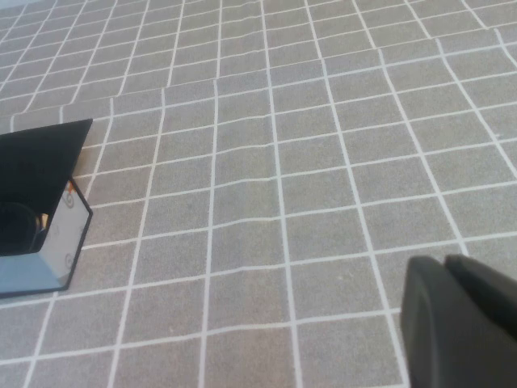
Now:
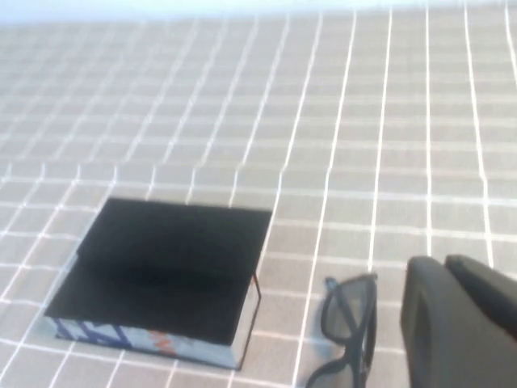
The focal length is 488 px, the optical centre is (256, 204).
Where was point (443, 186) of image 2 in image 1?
[281, 74]
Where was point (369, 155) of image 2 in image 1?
[208, 69]
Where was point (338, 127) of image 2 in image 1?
[174, 54]
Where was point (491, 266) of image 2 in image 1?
[337, 125]
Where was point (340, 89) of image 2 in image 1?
[175, 25]
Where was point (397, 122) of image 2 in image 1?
[234, 39]
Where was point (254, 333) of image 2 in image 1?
[84, 248]
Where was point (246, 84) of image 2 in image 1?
[77, 41]
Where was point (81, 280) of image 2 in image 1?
out of view
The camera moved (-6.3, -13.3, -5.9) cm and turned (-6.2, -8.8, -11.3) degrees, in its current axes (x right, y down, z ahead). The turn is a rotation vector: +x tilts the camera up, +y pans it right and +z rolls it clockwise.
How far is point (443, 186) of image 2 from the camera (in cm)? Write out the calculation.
Same point in image 1: (281, 74)
Lens distortion: small
Corrected for the turn = (281, 74) rotated by (6.2, 8.8, 11.3) degrees = (391, 27)
Shift in y = 27 − 186 = -159 px
Pixels from centre = 27 − 204 = -177 px
Depth = (focal length × move down − pixels from centre × move ahead) ÷ shift = (488 × (-13.3) − (-177) × (-5.9)) ÷ (-159) = (-6490.4 − 1044.3) ÷ (-159) = -7534.7 ÷ (-159) = 47.4 cm
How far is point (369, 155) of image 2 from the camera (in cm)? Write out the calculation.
Same point in image 1: (208, 69)
Lens distortion: small
Corrected for the turn = (208, 69) rotated by (6.2, 8.8, 11.3) degrees = (316, 11)
Shift in y = 11 − 155 = -144 px
Pixels from centre = 11 − 204 = -193 px
Depth = (focal length × move down − pixels from centre × move ahead) ÷ shift = (488 × (-13.3) − (-193) × (-5.9)) ÷ (-144) = (-6490.4 − 1138.7) ÷ (-144) = -7629.1 ÷ (-144) = 53.0 cm
